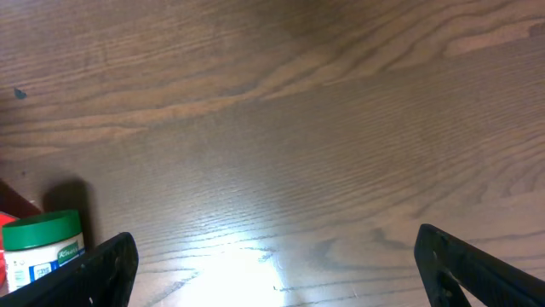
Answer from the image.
Depth estimate for the green-lidded jar, please. Report lengths in cm. Digits only. Answer: 27.5
How far do I shift left or right to line up with the green-lidded jar in cm? Digits only. Use signs: + is right. Answer: -22.9
